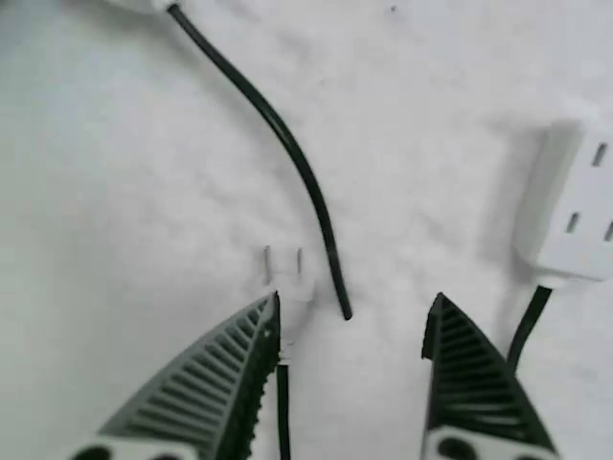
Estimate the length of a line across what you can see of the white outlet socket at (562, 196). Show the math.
True size ≈ 5.4 cm
Edge pixels: (562, 126), (562, 275)
Apparent size = 275 − 126 = 149 px
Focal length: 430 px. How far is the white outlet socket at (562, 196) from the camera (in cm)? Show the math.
Distance from the camera = focal length × true size ÷ apparent size = 430 × 5.4 ÷ 149 = 15.6 cm
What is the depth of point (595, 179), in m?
0.146
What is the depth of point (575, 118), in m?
0.143
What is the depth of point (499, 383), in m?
0.089
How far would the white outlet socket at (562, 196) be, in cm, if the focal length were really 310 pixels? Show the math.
Distance from the camera = focal length × true size ÷ apparent size = 310 × 5.4 ÷ 149 = 11.2 cm
